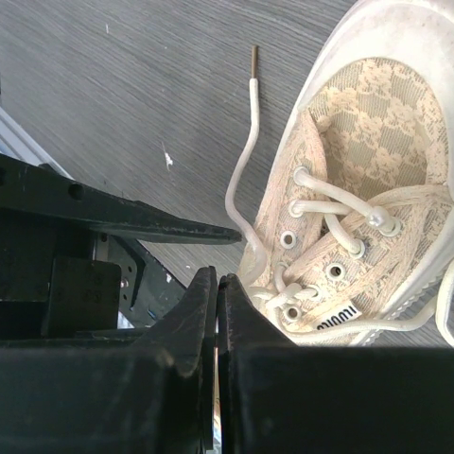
- For alignment with the shoe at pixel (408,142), would you move the gripper left or right? Answer in JSON.
- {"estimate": "right"}
- Would a 2cm advance of the TCP along its approach vector fall short of the shoe? Answer in JSON.
- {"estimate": true}
